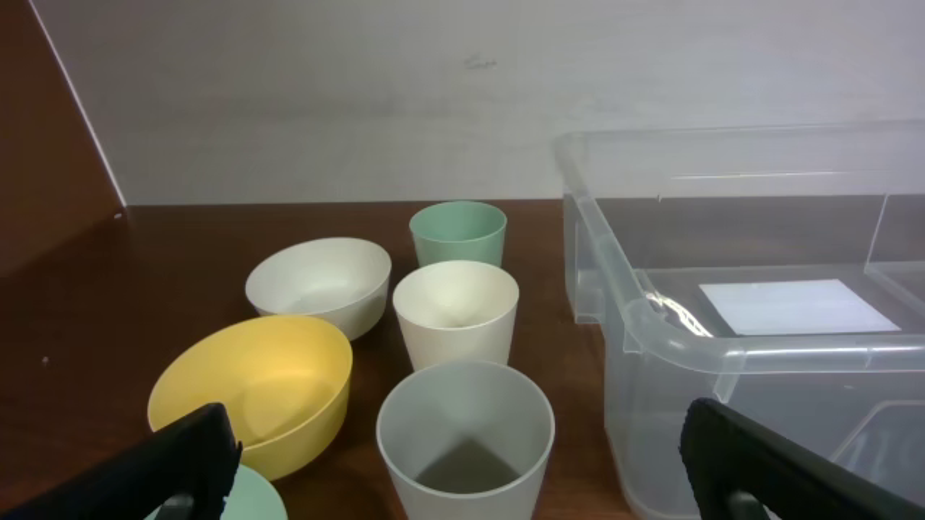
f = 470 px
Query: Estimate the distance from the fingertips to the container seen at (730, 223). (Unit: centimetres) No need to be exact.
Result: 41 cm.
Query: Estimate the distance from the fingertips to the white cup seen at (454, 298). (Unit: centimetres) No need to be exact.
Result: 24 cm.
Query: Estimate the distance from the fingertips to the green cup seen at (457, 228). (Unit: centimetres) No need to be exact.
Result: 32 cm.
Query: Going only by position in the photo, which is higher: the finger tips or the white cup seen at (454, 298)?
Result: The white cup seen at (454, 298).
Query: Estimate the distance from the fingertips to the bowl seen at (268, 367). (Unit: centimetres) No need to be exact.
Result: 29 cm.
